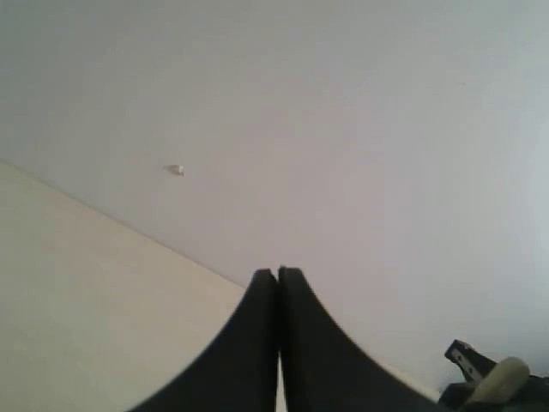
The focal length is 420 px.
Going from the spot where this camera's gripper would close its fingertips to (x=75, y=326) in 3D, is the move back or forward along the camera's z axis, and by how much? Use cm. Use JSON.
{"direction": "forward", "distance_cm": 29.3}

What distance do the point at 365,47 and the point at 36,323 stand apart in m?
0.532

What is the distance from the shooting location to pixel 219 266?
0.695 m

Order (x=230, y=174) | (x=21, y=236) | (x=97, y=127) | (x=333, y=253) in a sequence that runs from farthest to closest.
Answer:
(x=333, y=253)
(x=230, y=174)
(x=97, y=127)
(x=21, y=236)

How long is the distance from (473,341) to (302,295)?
990 millimetres

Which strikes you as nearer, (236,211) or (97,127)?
(97,127)

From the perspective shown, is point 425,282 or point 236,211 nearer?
point 236,211

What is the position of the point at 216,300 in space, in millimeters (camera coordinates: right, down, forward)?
(-84, 170, 632)

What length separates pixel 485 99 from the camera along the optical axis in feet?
2.321

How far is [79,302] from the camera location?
17.40 inches

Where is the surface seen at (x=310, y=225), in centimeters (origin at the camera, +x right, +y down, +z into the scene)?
(6.3, 6.5, 71.2)

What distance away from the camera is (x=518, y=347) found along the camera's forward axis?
0.985 meters

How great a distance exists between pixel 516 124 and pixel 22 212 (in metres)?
0.770

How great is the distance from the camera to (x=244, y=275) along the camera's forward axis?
0.716m

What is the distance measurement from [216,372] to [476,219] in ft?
2.731

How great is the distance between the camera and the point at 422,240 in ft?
2.586

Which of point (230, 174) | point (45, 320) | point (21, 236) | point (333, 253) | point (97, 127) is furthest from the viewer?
point (333, 253)

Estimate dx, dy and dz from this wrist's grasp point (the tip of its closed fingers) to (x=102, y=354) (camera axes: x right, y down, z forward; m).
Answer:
(-0.165, 0.128, 0.288)

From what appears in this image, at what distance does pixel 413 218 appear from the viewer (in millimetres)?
764

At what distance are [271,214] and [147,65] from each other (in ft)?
0.951

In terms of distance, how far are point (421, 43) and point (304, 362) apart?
65.7cm

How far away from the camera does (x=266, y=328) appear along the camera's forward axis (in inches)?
3.37

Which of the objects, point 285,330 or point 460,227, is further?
point 460,227

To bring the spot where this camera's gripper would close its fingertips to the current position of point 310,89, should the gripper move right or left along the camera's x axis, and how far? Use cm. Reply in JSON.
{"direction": "right", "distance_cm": 5.4}

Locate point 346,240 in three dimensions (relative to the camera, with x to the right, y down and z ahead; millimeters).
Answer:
(130, 95, 744)

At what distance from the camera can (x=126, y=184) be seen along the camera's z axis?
0.604 m

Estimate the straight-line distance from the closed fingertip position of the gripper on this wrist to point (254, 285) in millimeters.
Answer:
18
